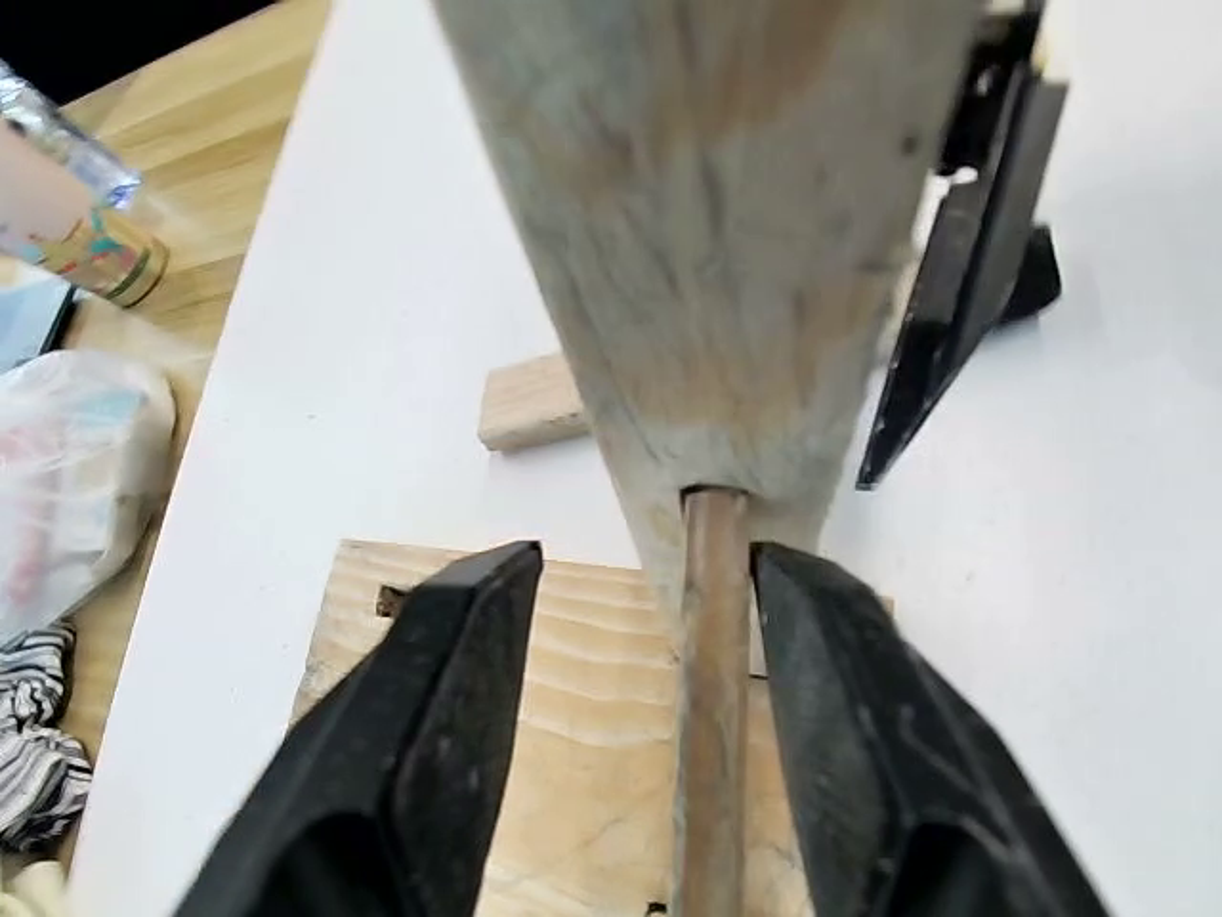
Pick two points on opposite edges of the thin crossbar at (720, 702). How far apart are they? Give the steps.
Physical size ≈ 1.1 cm
Opposite edges: (680, 701), (747, 703)
Size in pixels = √((747 − 680)² + (703 − 701)²) = 67 px
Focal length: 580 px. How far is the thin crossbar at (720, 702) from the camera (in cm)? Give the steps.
Distance from the camera = focal length × physical size ÷ size in pixels = 580 × 1.1 ÷ 67 = 9.5 cm
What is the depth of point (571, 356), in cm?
7.9
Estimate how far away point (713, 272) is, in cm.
6.8
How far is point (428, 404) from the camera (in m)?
0.307
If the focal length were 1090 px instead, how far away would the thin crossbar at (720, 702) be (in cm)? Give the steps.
Distance from the camera = focal length × physical size ÷ size in pixels = 1090 × 1.1 ÷ 67 = 17.9 cm
